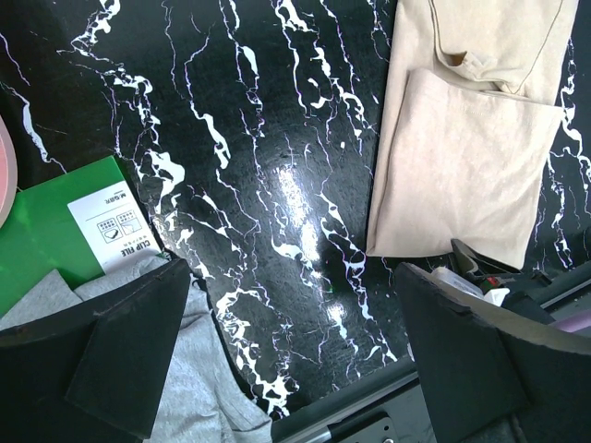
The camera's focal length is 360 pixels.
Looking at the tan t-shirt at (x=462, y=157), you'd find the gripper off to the left in this shot.
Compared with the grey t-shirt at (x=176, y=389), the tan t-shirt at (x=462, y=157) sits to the right in the photo.
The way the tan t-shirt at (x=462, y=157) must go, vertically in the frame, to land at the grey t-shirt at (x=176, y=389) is down.
